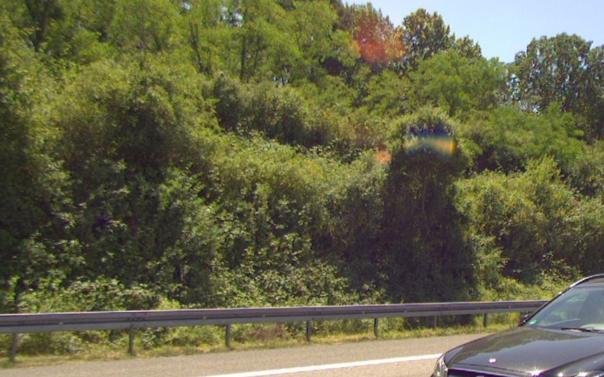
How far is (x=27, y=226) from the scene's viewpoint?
1679 centimetres

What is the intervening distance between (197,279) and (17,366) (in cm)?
665

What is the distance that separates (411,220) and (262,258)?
671 centimetres

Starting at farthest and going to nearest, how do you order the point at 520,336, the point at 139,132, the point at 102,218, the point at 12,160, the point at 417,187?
the point at 417,187, the point at 139,132, the point at 102,218, the point at 12,160, the point at 520,336

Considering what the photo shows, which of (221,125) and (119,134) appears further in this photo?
(221,125)

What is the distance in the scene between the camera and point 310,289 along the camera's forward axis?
18.7 meters

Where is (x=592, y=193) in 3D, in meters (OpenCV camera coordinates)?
(13.46, 0.15, 31.42)

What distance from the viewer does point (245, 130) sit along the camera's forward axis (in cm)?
2759

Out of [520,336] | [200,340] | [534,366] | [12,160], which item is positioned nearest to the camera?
[534,366]

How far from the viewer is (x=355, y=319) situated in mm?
18131

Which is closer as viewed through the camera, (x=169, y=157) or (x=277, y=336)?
(x=277, y=336)

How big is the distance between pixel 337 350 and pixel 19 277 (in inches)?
295

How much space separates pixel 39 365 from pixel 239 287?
7.34m

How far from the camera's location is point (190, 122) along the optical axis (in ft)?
69.4

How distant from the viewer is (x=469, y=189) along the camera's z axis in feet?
93.7

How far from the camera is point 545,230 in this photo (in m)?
28.0

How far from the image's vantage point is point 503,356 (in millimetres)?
5653

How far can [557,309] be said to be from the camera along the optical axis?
698 centimetres

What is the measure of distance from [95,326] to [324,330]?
6545mm

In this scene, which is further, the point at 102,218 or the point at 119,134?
the point at 119,134

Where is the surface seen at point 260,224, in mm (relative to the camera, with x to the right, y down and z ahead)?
(-1136, 1005, 20351)

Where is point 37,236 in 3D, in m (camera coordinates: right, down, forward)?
(-5.98, 1.10, 16.80)

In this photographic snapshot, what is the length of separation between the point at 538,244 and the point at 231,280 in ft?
47.3
